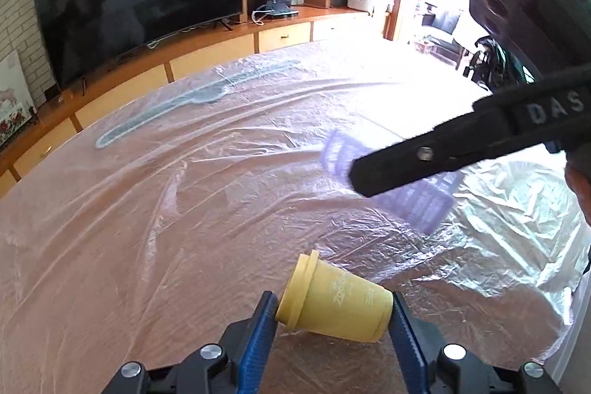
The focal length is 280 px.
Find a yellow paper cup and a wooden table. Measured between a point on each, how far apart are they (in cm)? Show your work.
Yellow paper cup: at (334, 307), depth ≈ 10.7 cm
Wooden table: at (107, 232), depth ≈ 14.7 cm
Offset in the image plane ≈ 15.8 cm
Depth offset = 14.7 - 10.7 = 4.0 cm
Distance = √(offset in the image plane² + depth offset²) = √(15.8² + 4.0²) = 16.3 cm
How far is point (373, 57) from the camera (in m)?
0.337
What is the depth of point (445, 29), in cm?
241.5
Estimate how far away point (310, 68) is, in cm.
29.3
